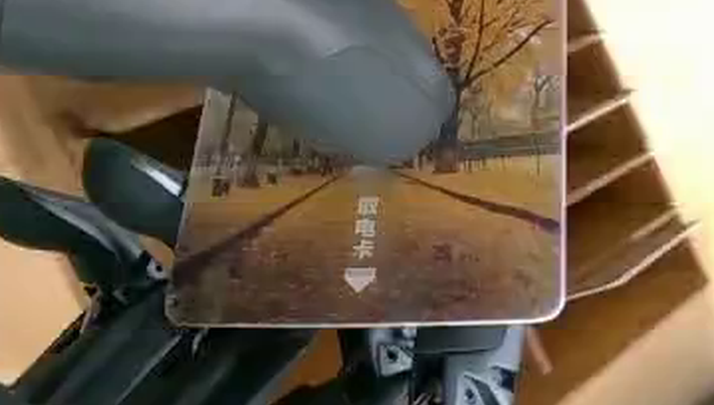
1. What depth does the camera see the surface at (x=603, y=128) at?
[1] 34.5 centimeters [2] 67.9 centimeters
1
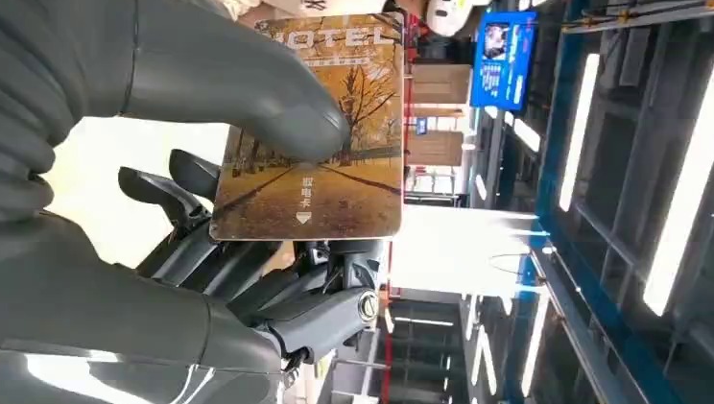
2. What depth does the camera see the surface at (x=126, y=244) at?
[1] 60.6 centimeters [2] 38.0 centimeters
1
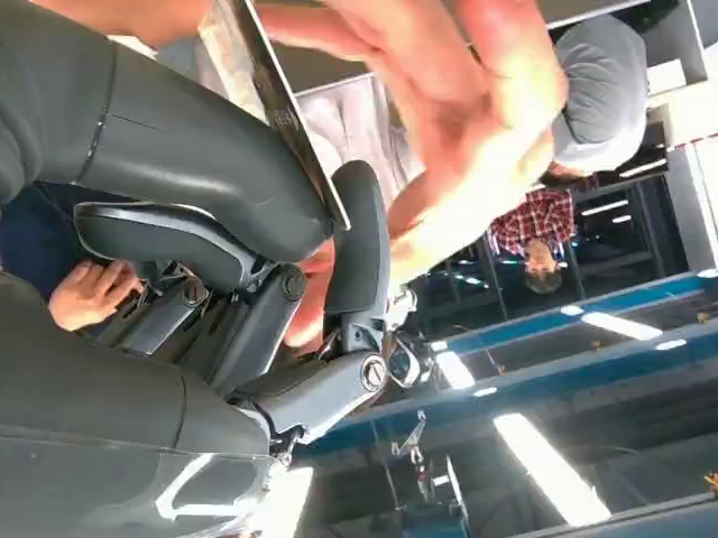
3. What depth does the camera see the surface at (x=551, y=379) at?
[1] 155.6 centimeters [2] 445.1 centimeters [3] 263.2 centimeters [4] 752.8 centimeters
2
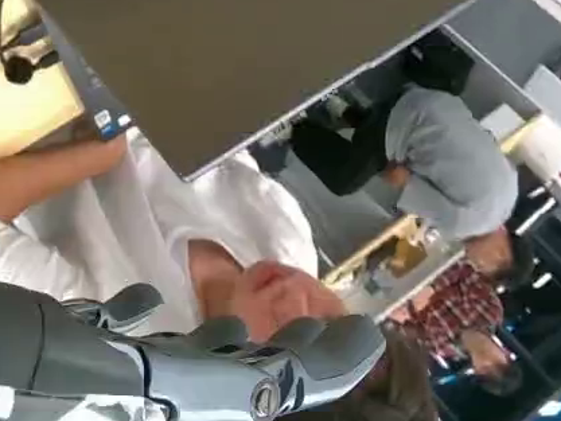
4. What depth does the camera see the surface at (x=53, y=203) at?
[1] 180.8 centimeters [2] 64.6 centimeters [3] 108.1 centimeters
2
